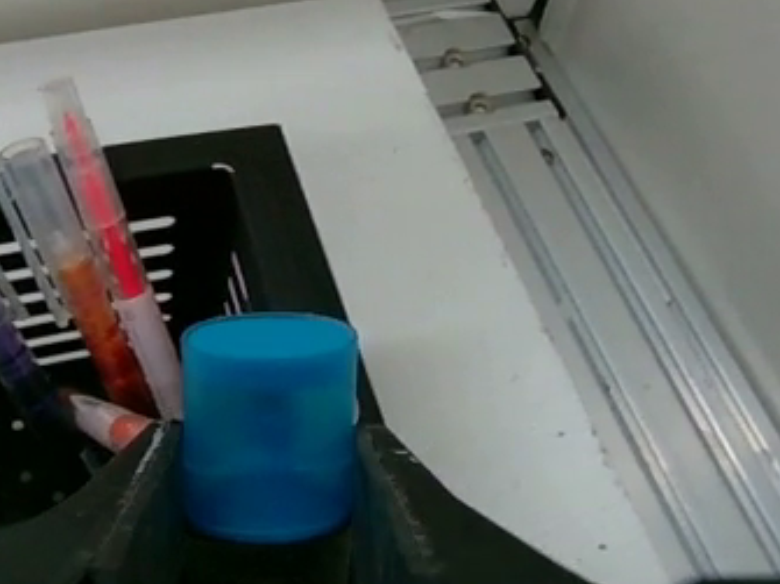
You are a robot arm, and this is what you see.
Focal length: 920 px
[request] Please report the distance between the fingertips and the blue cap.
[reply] 2.5 cm
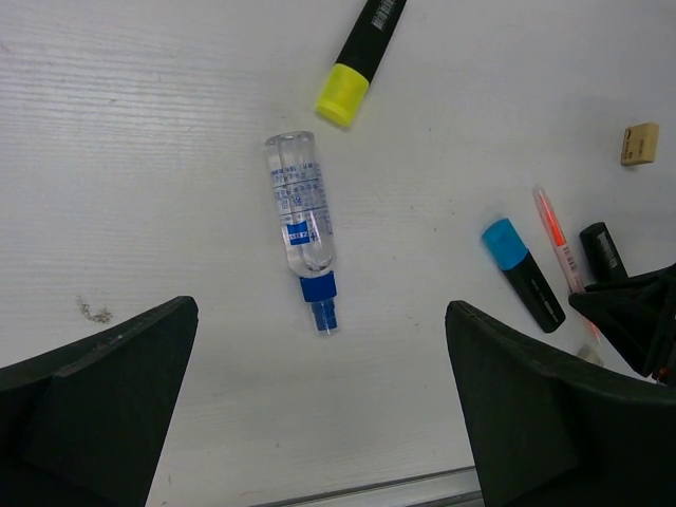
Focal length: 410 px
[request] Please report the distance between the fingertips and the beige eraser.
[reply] 35.0 cm
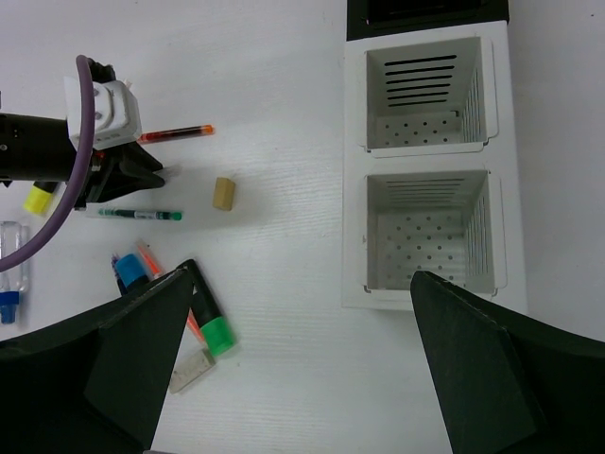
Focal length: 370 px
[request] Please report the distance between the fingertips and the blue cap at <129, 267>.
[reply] 32.9 cm
